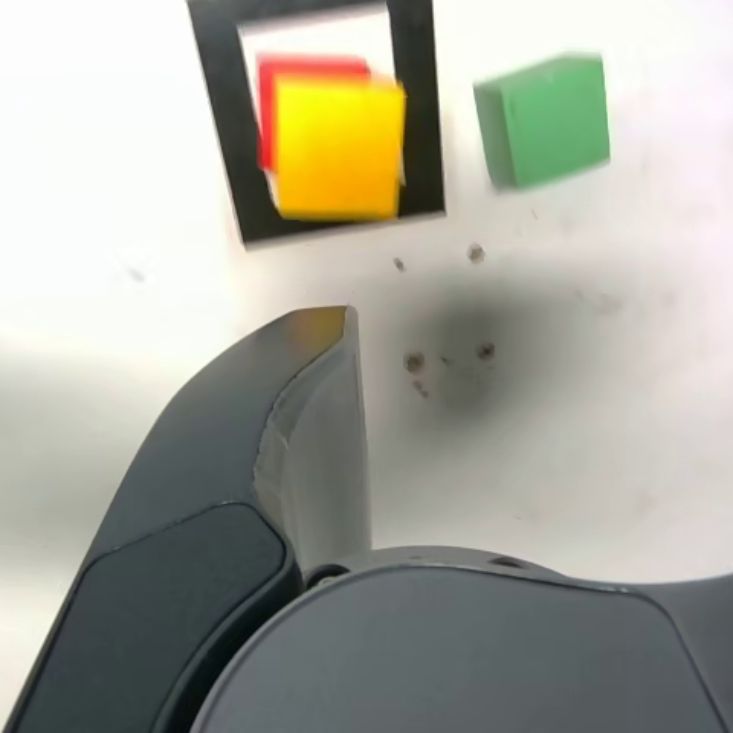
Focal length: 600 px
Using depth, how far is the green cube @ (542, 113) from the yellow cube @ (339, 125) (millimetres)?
92

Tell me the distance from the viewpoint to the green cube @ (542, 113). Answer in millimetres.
228

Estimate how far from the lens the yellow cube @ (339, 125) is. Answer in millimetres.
184

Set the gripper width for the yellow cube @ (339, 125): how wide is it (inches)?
1.5

